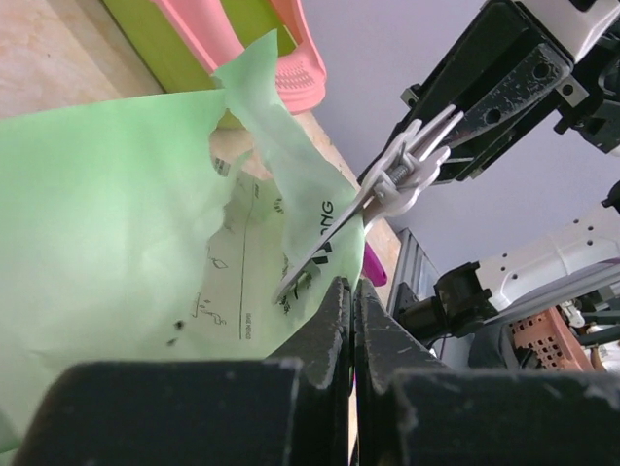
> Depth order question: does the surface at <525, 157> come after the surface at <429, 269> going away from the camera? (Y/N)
N.
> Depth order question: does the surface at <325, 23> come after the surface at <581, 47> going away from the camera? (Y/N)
Y.
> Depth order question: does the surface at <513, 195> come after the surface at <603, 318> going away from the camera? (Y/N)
N.
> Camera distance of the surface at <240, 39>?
629 mm from the camera.
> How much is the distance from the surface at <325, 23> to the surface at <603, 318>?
It comes to 1189 mm.
